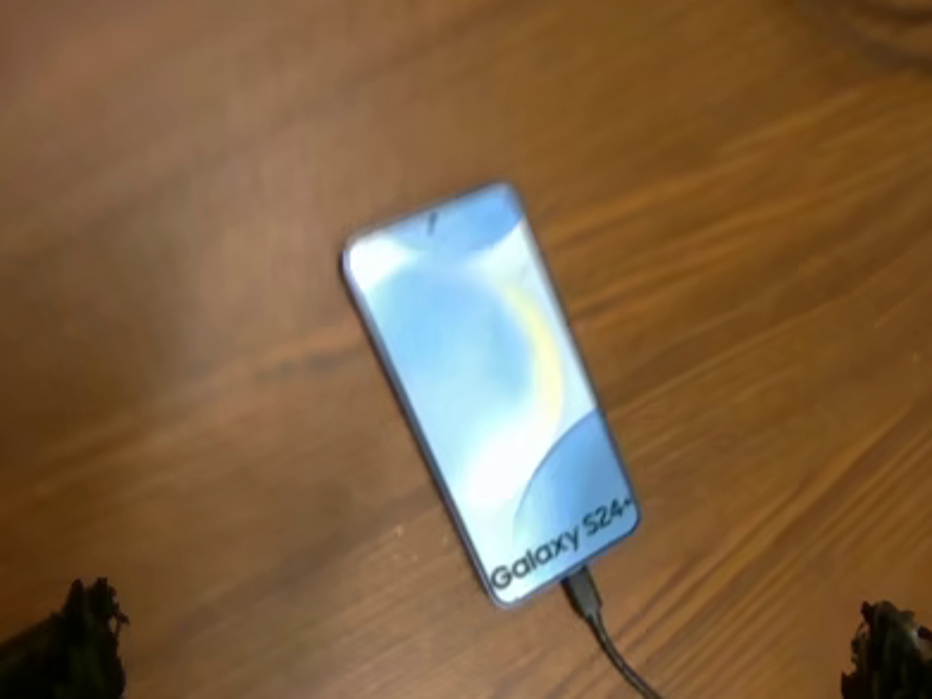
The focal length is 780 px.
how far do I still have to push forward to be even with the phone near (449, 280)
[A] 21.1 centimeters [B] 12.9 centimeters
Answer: A
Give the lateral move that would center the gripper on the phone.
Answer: left by 1.7 centimeters
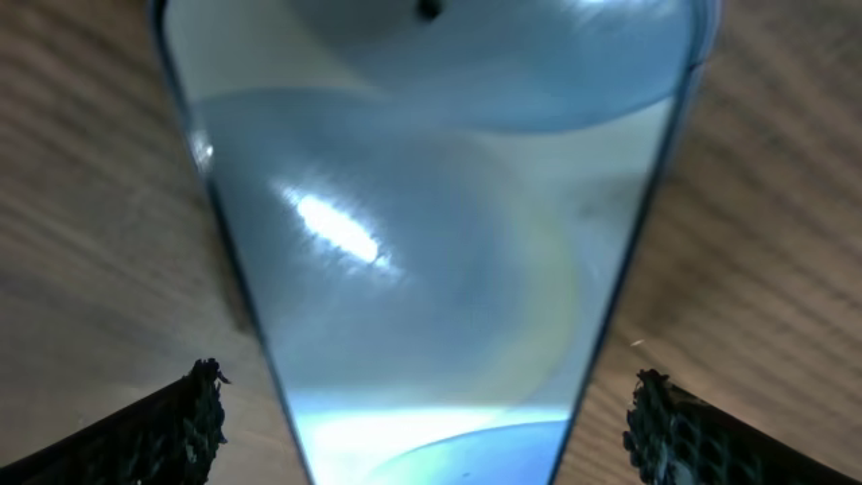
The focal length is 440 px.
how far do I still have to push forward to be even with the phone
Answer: 0.7 centimeters
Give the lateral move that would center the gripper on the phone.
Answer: right by 0.1 centimeters
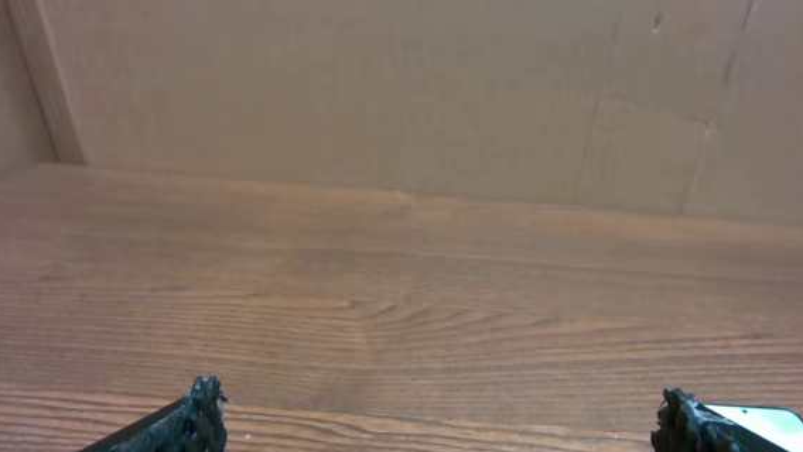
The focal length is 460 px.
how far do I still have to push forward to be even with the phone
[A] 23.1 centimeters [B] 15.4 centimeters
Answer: B
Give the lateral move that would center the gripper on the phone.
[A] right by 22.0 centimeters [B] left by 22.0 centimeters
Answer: A
